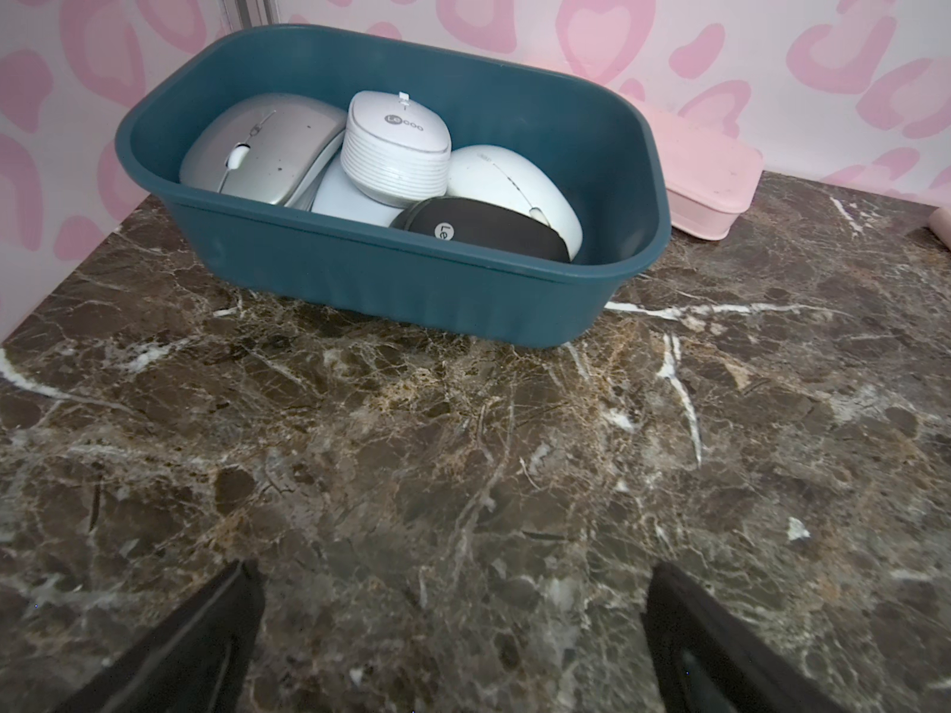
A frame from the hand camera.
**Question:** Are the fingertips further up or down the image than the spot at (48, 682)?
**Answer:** up

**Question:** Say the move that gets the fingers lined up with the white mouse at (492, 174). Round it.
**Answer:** right: 3 centimetres; up: 7 centimetres

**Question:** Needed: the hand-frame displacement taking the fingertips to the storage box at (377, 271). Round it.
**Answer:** left: 3 centimetres; up: 4 centimetres; forward: 10 centimetres

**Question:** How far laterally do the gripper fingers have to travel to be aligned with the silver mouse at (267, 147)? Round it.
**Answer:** left: 9 centimetres

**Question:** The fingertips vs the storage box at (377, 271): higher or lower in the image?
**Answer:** lower

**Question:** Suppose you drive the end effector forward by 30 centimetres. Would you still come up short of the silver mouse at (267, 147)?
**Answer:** no

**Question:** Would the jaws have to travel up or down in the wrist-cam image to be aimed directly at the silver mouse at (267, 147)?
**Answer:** up

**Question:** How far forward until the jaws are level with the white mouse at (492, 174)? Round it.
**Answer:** 20 centimetres

